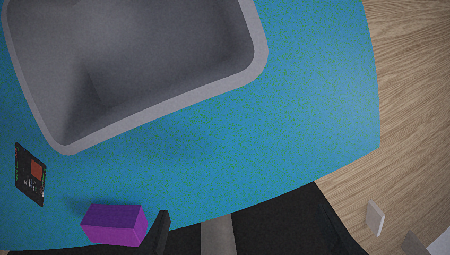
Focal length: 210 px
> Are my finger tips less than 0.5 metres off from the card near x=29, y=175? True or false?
True
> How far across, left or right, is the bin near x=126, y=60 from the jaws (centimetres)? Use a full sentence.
The side offset from the fingertips to the bin near x=126, y=60 works out to 8.8 centimetres left.
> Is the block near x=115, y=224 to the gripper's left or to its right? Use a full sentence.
Relative to my fingers, the block near x=115, y=224 is on my left.
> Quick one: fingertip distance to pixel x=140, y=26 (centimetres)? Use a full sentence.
Pixel x=140, y=26 is located 15.2 centimetres from the end effector's fingertips.
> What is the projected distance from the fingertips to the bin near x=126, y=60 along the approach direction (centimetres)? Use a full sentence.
The approach-axis offset between the TCP and the bin near x=126, y=60 is 5.8 centimetres.
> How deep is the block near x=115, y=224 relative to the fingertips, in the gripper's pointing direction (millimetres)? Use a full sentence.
The gripper's remaining advance to be level with the block near x=115, y=224 is 26 millimetres.
